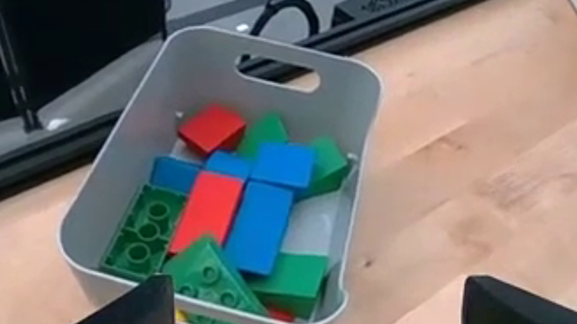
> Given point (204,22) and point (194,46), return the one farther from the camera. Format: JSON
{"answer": "point (204,22)"}
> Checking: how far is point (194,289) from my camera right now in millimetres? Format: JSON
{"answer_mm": 295}
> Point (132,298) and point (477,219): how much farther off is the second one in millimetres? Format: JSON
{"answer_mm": 312}
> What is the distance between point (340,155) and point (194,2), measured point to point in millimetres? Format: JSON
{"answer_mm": 1821}
